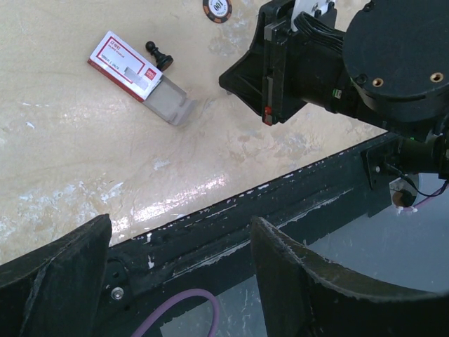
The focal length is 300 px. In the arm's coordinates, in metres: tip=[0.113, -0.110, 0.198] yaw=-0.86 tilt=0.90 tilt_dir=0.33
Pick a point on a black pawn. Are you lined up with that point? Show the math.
Black pawn: at (164, 60)
Going straight down, the gripper lands at: (111, 188)
Gap right in the picture ≈ 0.052 m
Gap up in the picture ≈ 0.137 m
Picture right, in the arm's axes = (cos(yaw), sin(yaw)) = (cos(-0.86), sin(-0.86)) = (0.652, -0.758)
Picture up, in the arm's axes = (-sin(yaw), cos(yaw)) = (0.758, 0.652)
Move = gap right · picture right + gap up · picture up = 0.052 · (0.652, -0.758) + 0.137 · (0.758, 0.652) = (0.138, 0.050) m
Goal = tip + move = (0.113, -0.110) + (0.138, 0.050) = (0.251, -0.060) m
Distance to move = √(0.138² + 0.050²) = 0.147 m
Lined up (within 0.02 m)? 0.147 ≥ 0.02, so no
